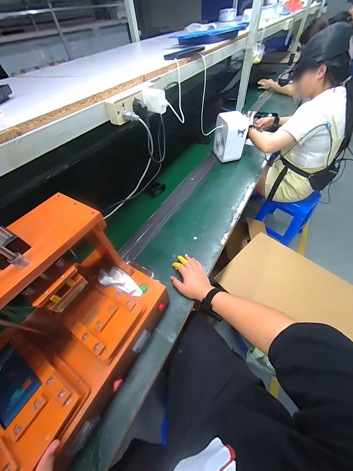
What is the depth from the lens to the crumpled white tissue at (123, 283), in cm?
43.9
